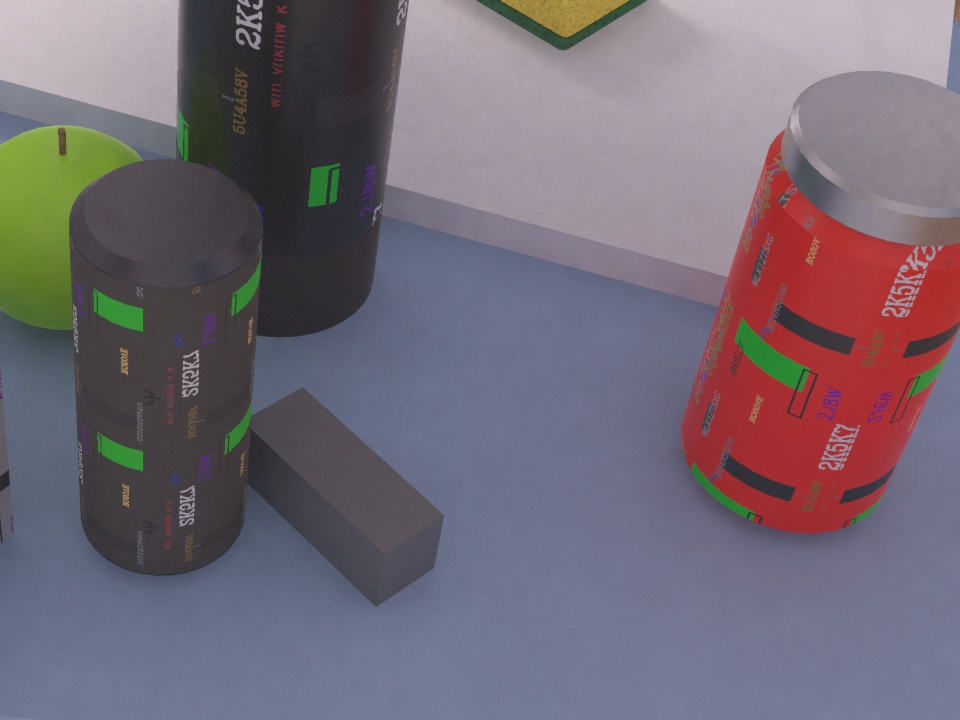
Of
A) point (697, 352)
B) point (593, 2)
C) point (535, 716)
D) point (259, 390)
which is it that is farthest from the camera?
point (593, 2)

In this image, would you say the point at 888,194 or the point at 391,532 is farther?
the point at 391,532

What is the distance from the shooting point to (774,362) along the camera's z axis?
55.7cm

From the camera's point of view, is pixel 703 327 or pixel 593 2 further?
pixel 593 2

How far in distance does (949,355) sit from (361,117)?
0.259m

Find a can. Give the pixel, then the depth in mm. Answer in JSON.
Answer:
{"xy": [164, 361], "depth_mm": 487}

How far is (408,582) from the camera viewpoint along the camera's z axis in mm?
570

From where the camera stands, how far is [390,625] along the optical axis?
55.9 cm

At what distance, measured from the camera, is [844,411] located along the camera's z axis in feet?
1.835

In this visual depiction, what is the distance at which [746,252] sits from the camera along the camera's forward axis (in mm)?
556

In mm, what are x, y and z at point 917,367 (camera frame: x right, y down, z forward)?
(138, 2, 551)

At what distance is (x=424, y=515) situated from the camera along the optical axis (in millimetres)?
557

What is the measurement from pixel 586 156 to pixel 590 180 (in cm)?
1.5

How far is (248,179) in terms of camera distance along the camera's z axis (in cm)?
59.2

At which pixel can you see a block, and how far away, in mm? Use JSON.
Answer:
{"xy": [342, 496], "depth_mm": 558}

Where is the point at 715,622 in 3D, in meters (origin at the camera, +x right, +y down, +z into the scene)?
(0.078, 0.087, 0.578)

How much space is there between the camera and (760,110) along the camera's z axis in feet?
2.485

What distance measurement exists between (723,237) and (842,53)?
0.155 meters

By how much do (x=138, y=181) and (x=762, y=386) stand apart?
0.691ft
